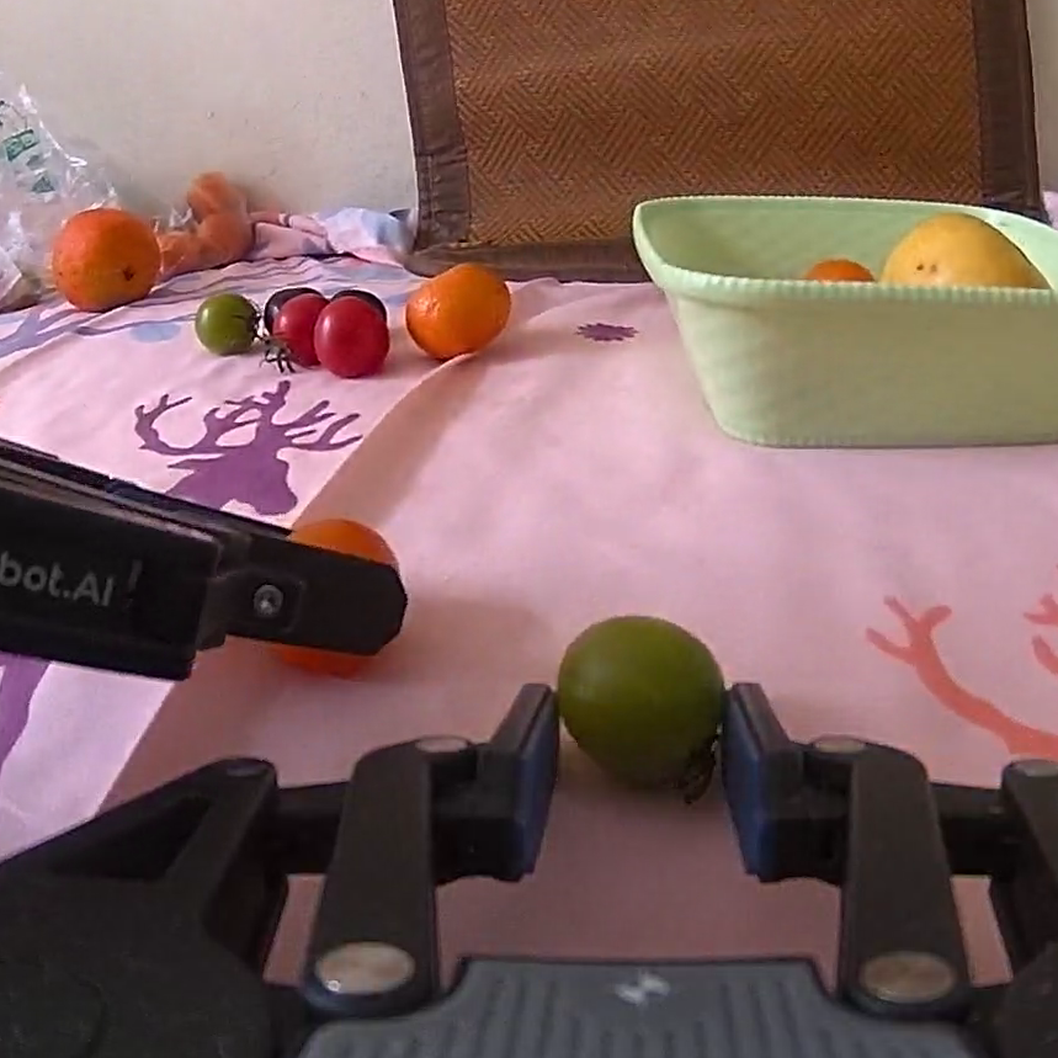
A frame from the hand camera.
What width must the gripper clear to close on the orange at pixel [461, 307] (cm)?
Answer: 4 centimeters.
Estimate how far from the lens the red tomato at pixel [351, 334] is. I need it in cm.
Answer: 33 centimeters.
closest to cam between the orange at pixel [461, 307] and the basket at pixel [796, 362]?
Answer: The basket.
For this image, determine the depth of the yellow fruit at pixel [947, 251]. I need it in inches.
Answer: 11 inches.
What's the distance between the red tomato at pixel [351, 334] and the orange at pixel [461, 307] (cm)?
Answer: 4 centimeters.
